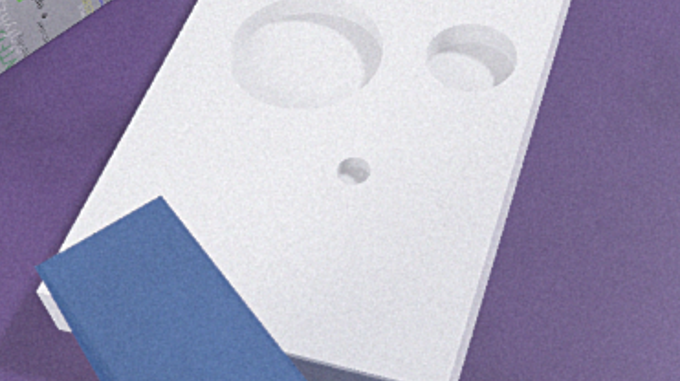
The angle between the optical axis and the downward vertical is 37 degrees.
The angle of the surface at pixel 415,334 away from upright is 90 degrees.
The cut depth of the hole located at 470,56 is 0.7 centimeters.
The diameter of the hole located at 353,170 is 0.8 centimeters.
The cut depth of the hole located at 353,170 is 0.4 centimeters.
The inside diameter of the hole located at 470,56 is 2.2 centimeters.
